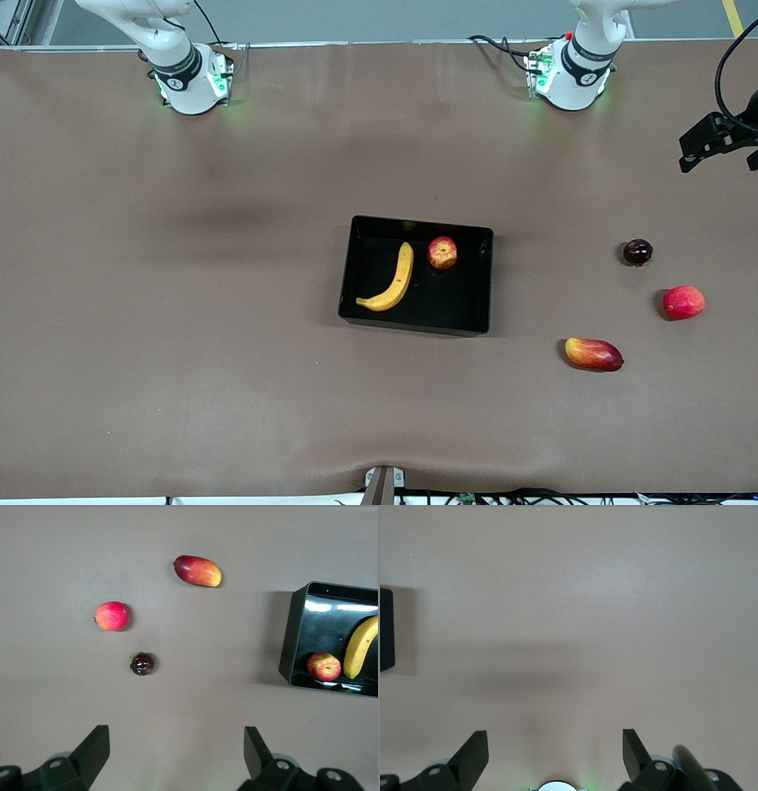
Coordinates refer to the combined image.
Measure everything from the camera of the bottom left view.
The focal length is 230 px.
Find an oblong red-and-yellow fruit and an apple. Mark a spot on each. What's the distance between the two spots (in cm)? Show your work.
Oblong red-and-yellow fruit: at (197, 570), depth: about 54.7 cm
Apple: at (324, 667), depth: about 55.7 cm
Gap in the image plane: about 38.8 cm
Depth gap = 55.7 - 54.7 = 1.0 cm
Total distance = sqrt(gap in the image plane^2 + depth gap^2) = sqrt(38.8^2 + 1.0^2) = 38.8 cm
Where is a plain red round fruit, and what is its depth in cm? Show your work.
Position in the image: (112, 616)
Edges: (95, 616), (128, 616)
Size in the image = 128 - 95 = 33 px
Physical size: about 8.0 cm
Distance = focal length * physical size / size in the image = 230 * 8.0 / 33 = 55.8 cm
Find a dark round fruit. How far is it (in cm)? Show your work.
Position in the image: (142, 664)
Edges: (138, 675), (146, 653)
Size in the image = sqrt((146 - 138)^2 + (675 - 653)^2) = 23 px
Physical size: about 6.0 cm
Distance = focal length * physical size / size in the image = 230 * 6.0 / 23 = 60.0 cm
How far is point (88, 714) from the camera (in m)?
0.67
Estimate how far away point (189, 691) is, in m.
0.65
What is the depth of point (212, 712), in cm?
65.5
